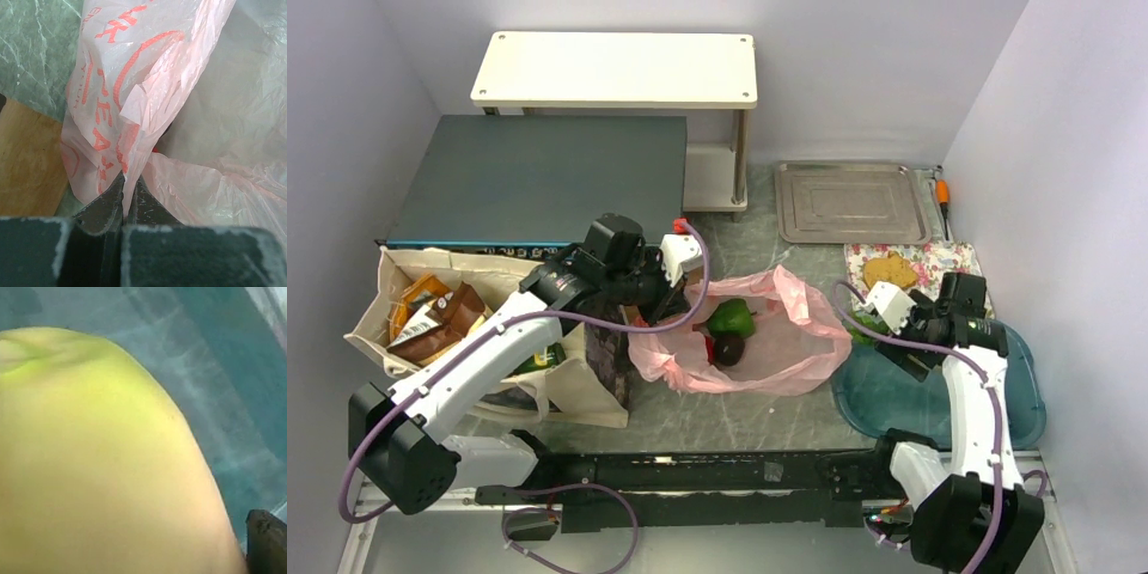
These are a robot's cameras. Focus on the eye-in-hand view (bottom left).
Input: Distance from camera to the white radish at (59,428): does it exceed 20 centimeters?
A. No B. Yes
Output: A
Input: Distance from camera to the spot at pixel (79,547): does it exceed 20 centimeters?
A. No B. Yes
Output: A
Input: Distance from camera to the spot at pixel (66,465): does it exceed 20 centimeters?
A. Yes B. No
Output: B
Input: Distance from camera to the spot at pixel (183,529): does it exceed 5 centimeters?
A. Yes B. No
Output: A
